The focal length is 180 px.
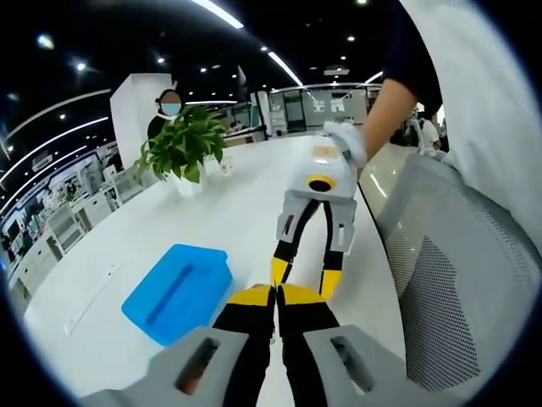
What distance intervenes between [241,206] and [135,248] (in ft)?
1.122

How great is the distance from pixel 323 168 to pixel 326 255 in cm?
9.7

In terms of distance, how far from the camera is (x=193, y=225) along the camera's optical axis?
44.6cm

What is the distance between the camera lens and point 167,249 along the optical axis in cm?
36.0

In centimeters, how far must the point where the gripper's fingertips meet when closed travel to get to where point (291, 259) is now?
8.9

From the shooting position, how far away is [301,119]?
5185 millimetres

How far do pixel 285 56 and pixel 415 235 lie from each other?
477.1 centimetres

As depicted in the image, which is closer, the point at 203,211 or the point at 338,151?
the point at 338,151

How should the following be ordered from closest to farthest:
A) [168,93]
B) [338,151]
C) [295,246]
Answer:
[338,151], [295,246], [168,93]

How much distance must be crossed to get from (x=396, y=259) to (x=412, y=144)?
5.441m

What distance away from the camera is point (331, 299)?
205mm

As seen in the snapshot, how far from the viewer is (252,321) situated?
65 mm

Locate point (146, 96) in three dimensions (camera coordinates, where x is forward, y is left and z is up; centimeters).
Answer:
(217.1, 233.7, 196.4)

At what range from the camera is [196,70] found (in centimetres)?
299.0

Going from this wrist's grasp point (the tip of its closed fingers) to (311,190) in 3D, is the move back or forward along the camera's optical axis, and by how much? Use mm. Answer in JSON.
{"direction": "forward", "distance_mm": 72}

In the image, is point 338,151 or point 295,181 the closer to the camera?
point 338,151

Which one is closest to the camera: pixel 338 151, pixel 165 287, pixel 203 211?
pixel 338 151

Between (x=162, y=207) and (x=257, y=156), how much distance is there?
65.7 cm

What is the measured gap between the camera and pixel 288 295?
92 mm

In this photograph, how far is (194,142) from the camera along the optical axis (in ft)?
1.746

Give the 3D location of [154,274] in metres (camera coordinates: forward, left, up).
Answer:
(0.228, 0.196, -0.114)

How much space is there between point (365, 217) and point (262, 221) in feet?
0.756

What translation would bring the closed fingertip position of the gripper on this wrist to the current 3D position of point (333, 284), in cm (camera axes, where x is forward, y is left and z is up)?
(6.2, -6.2, -3.0)

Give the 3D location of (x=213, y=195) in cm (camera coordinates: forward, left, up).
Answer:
(61.5, 21.7, 3.2)

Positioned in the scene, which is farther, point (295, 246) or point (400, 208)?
point (400, 208)

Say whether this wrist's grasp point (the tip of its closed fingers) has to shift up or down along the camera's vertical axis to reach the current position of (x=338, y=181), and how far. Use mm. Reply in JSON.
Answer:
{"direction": "up", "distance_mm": 80}

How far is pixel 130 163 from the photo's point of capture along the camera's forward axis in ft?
8.400
